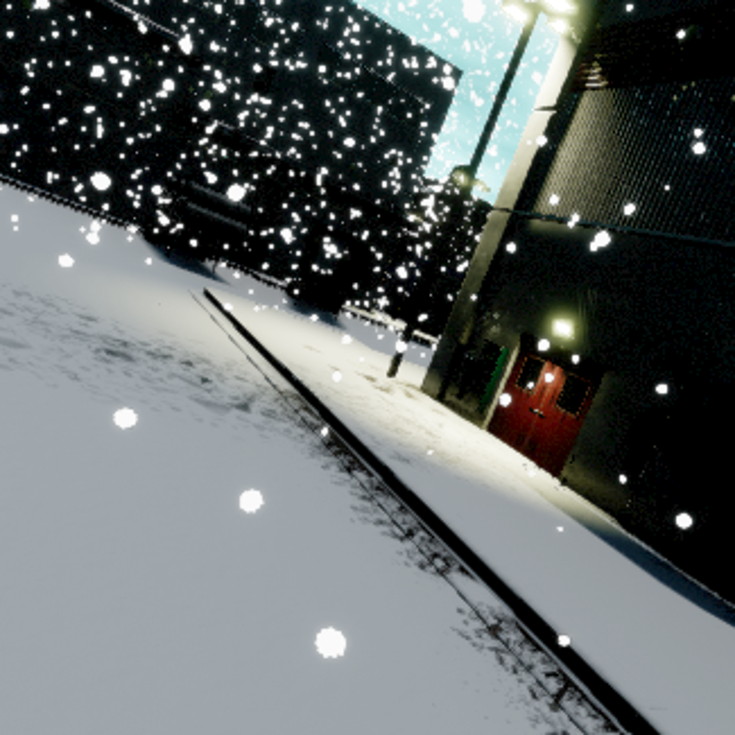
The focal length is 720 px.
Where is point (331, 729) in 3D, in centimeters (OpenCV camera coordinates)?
(-20, 214, 416)

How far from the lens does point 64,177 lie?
37883 mm

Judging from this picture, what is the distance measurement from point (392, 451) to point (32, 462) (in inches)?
208

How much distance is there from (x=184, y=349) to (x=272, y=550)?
315 inches

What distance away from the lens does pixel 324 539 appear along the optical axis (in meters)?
7.07

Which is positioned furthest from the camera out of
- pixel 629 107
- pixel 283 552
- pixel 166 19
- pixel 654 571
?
pixel 166 19

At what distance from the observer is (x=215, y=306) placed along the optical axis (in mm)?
20743

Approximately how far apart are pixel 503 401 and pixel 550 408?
5360mm

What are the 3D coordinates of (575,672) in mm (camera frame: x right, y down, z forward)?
(1773, 2594, 5774)

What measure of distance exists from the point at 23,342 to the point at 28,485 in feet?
15.4

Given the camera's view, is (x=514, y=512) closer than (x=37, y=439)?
No

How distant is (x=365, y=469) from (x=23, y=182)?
3314 centimetres

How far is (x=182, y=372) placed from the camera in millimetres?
11909

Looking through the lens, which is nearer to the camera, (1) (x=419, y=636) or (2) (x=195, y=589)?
(2) (x=195, y=589)

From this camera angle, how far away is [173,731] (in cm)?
375

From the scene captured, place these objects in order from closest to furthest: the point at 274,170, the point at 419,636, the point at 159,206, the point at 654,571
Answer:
1. the point at 419,636
2. the point at 654,571
3. the point at 159,206
4. the point at 274,170

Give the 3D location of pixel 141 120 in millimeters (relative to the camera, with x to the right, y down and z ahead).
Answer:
(-10755, -11908, 38398)

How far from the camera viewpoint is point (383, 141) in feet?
140

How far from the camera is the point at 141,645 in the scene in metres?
4.39

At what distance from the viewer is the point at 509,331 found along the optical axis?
16.3 meters

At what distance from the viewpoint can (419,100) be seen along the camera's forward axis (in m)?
41.0

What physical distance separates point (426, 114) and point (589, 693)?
41562 mm

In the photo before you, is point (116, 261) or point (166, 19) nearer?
point (116, 261)
